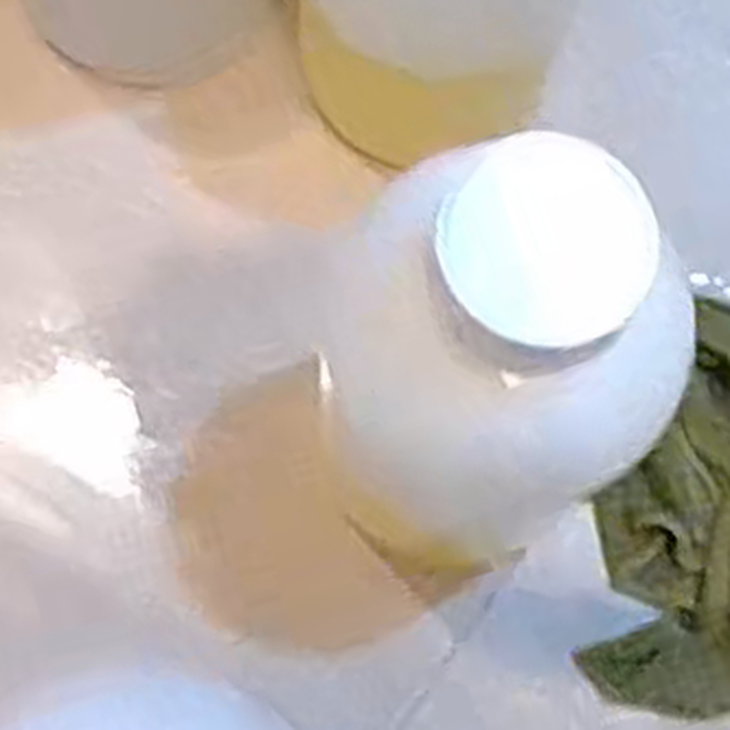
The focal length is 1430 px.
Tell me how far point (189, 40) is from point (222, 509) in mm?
181

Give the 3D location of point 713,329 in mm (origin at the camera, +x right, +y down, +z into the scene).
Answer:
(121, -12, 493)

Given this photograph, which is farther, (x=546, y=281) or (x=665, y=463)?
(x=665, y=463)

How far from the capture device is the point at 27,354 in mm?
522

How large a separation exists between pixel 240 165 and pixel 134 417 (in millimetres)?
102

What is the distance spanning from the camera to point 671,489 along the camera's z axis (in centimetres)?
49.6

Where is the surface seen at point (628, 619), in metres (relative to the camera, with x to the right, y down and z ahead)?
(0.091, 0.087, 0.497)

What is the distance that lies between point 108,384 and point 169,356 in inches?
0.94

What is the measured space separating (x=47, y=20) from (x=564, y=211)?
0.316m

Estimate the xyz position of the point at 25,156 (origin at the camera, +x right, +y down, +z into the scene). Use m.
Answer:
(-0.128, -0.079, 0.542)

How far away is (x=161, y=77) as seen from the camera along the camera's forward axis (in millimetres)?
547

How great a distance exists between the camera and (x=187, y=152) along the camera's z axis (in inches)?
21.33

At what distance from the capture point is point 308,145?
53.8cm

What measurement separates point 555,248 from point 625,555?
0.224 metres

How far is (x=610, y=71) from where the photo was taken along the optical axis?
21.49 inches

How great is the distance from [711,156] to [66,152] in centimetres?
24.8

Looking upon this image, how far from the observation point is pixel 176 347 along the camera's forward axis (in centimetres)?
52.7

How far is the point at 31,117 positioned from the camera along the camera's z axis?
0.546 metres

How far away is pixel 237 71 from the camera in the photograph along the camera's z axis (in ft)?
1.789

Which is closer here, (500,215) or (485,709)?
(500,215)

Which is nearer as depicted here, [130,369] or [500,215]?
[500,215]
